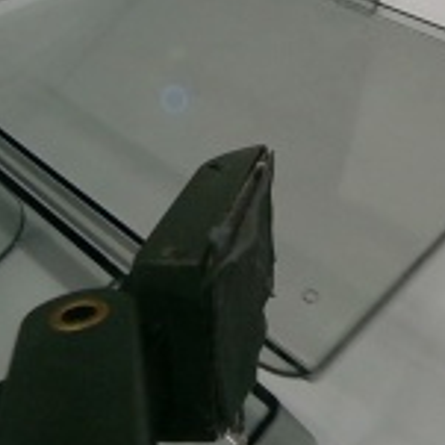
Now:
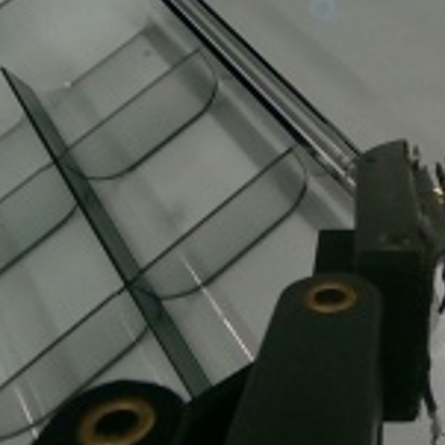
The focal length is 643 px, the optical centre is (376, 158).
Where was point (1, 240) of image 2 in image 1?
out of view
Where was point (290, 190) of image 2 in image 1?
hidden
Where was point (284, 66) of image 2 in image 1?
[106, 179]
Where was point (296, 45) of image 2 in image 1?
[118, 153]
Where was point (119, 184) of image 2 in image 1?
out of view
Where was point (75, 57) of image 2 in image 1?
out of view
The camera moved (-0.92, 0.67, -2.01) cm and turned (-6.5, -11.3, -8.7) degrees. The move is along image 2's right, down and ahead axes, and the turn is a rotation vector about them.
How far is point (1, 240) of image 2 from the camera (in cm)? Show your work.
Match in image 1: out of view, so can't triangulate
Estimated depth ≈ 21.2 cm
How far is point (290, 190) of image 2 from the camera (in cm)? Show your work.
Match in image 1: hidden, so can't triangulate
Estimated depth ≈ 20.6 cm
